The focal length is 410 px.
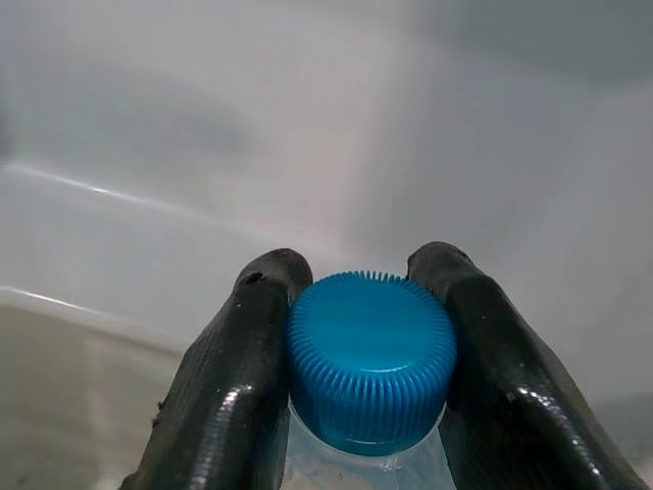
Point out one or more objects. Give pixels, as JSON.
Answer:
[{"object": "clear bottle", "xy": [368, 464]}]

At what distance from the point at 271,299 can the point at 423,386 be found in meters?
0.029

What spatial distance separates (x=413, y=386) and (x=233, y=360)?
27 millimetres

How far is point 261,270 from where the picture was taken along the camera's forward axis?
82 mm

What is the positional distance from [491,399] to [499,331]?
1.0 centimetres

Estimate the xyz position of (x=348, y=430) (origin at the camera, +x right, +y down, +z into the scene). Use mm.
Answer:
(3, 30, 65)

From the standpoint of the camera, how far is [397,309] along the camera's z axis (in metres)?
0.073

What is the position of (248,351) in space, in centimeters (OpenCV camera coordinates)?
(-1.2, 1.7, 6.1)

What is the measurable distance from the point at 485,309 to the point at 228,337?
42mm

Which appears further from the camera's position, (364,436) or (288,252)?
(288,252)

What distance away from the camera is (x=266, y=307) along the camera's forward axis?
7.0cm

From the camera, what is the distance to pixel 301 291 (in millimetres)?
78

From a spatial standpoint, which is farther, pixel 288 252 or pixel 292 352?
pixel 288 252

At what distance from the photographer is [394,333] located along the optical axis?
0.068 m

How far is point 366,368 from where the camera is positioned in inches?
2.49

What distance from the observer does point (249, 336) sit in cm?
6.4

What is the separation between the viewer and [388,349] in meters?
0.066
